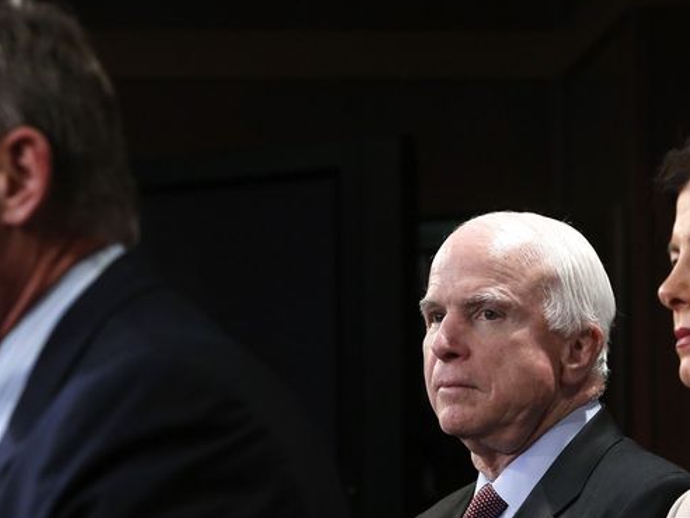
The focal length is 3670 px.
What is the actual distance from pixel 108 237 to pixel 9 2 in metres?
0.31

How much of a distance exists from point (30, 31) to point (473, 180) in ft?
32.8

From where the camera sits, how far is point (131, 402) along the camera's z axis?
10.3 ft

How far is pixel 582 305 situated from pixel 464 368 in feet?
0.82

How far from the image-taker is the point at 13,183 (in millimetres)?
3505

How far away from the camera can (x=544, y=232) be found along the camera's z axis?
20.6 ft

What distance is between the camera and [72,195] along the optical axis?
354cm

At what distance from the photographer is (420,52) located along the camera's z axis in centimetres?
1353

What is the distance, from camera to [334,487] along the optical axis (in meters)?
3.31

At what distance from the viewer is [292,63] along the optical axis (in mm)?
13570

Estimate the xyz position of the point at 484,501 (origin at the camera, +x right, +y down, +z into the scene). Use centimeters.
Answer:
(22, 39, 590)

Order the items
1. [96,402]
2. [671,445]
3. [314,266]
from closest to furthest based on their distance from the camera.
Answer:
[96,402]
[314,266]
[671,445]

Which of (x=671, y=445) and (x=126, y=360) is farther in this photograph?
(x=671, y=445)

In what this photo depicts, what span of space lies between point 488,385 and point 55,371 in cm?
275

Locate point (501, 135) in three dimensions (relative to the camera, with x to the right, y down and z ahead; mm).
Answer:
(581, -458, 13644)

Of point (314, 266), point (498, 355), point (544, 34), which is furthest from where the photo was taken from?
point (544, 34)

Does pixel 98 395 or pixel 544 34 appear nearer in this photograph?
pixel 98 395

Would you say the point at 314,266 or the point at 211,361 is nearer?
the point at 211,361

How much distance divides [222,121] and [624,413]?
223 cm

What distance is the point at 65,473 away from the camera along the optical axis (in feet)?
10.2

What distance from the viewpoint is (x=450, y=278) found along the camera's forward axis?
628 centimetres

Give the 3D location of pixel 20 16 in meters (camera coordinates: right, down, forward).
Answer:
(-0.32, -0.24, 3.62)

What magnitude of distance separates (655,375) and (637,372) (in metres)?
0.24
